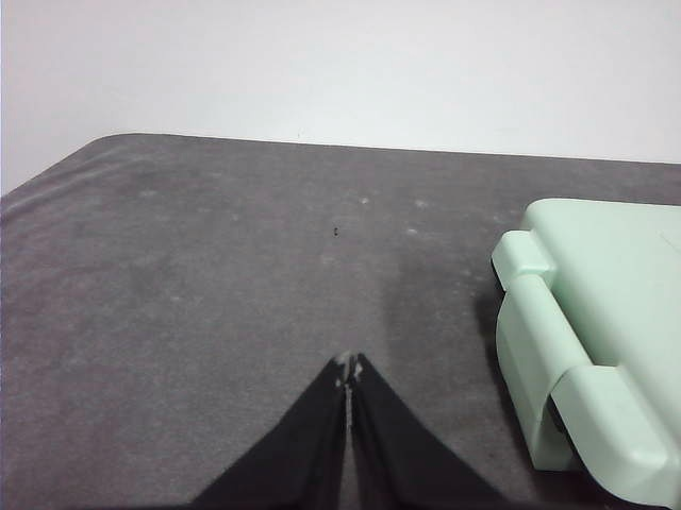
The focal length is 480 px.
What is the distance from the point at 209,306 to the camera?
355 mm

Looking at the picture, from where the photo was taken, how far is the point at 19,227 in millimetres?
444

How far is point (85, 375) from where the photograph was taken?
0.292 metres

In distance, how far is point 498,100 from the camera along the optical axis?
669 millimetres

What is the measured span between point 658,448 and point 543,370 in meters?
0.061

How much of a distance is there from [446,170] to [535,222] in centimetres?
32.9

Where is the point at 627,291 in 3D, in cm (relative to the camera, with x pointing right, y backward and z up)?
(13.7, -23.9, -1.8)

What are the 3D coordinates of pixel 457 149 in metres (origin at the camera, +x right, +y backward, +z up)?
(0.158, -0.705, 0.155)

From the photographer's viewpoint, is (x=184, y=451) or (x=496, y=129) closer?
(x=184, y=451)

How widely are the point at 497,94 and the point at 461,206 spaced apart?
22.7cm

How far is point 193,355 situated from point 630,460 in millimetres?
244

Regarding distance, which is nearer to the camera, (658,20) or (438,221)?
(438,221)

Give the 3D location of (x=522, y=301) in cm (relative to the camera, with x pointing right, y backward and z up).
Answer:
(9.5, -26.4, -2.5)

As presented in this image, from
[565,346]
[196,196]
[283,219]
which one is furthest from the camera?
[196,196]

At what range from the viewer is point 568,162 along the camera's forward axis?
2.249 feet

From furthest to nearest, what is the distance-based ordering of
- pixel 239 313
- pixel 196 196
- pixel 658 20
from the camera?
pixel 658 20 → pixel 196 196 → pixel 239 313

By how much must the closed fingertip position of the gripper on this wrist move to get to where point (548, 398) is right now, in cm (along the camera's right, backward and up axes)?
(8.9, -9.6, -3.5)

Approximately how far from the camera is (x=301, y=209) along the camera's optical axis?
50.8cm

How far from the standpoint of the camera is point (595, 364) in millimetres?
222

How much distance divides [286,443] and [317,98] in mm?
641

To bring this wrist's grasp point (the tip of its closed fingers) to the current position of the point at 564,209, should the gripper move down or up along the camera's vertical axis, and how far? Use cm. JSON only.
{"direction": "up", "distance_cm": 6.0}

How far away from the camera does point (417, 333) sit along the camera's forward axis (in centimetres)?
34.2

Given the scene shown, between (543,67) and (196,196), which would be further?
(543,67)

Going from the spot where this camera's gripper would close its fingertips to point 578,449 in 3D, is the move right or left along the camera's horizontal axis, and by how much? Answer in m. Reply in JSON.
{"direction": "right", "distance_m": 0.089}

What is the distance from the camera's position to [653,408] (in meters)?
0.182

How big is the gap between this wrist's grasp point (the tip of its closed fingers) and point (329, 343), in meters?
0.206

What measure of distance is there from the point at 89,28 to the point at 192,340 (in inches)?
20.37
